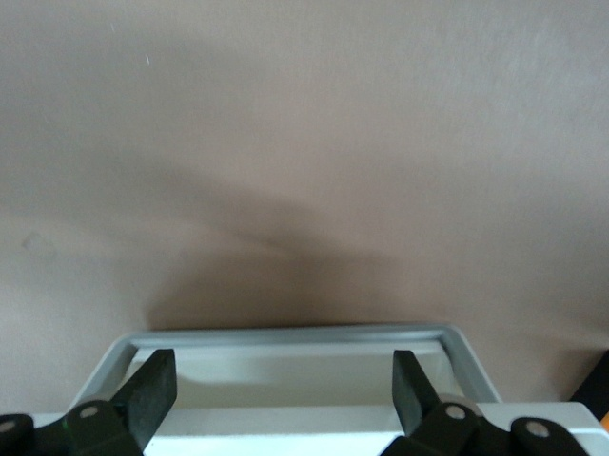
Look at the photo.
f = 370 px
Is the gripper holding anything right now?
No, its two black fingers are apart with nothing gripped between them.

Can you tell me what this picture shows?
Two black gripper fingers are spread apart over a pale container with a grey rim, which sits against a plain beige surface with soft shadows on it.

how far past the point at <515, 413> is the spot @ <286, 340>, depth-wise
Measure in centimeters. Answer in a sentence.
It's 14.7 centimeters farther away.

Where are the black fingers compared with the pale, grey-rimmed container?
Above it, in front of the camera

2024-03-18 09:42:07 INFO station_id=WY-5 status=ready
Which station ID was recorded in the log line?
The station ID recorded is WY-5.

